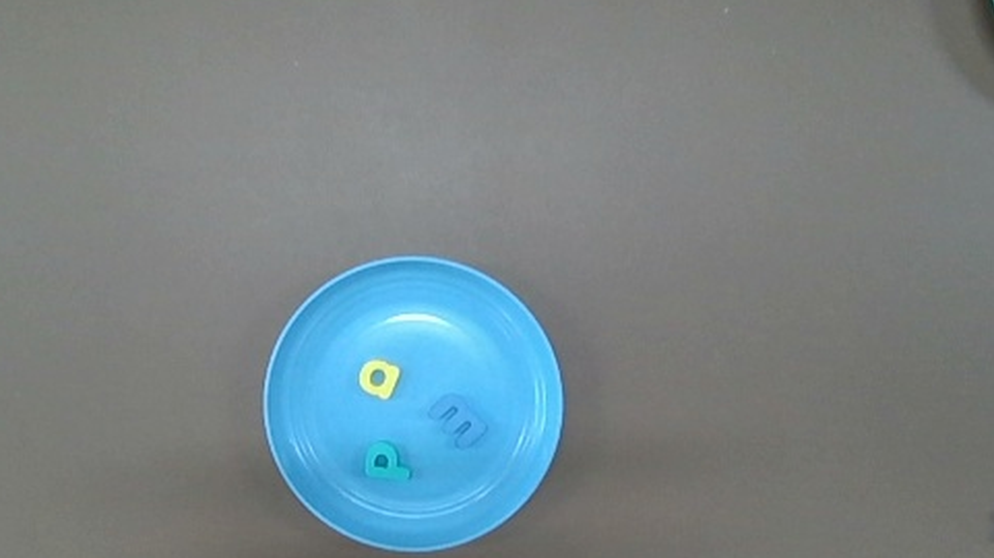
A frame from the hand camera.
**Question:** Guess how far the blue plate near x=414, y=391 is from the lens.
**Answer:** 21.7 inches

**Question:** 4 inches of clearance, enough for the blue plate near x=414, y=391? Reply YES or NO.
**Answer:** NO

